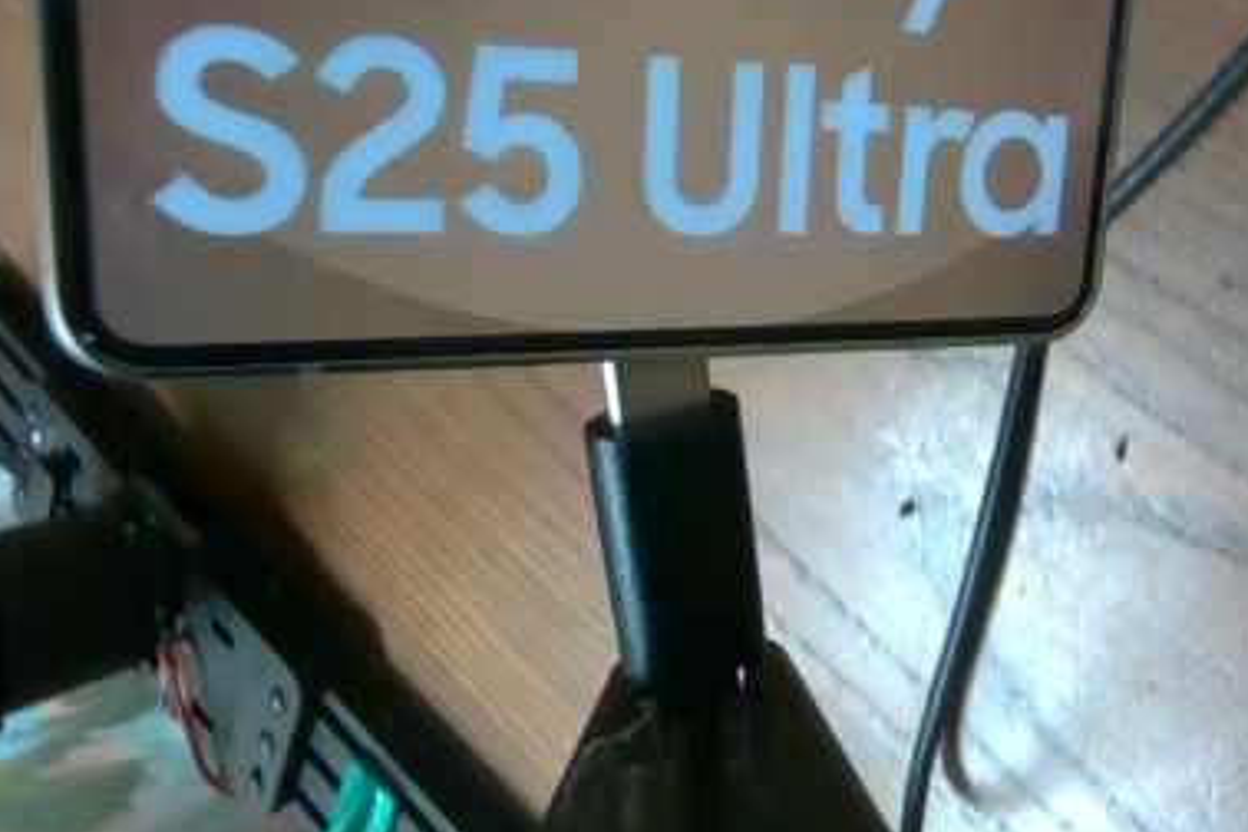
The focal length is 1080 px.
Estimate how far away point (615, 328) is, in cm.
7.5
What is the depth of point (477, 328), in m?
0.071
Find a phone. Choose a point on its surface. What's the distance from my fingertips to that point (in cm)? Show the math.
Where the fingertips would meet: at (670, 738), depth ≈ 9.5 cm
Phone: at (586, 54), depth ≈ 7.0 cm
Ahead = object depth - fingertip depth = 7.0 - 9.5 = -2.5 cm
Right of the fingertips ≈ -0.6 cm
Down from the fingertips ≈ -5.4 cm
Distance = √(ahead² + right² + down²) = √((-2.5)² + (-0.6)² + (-5.4)²) = 6.0 cm
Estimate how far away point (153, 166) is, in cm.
6.2
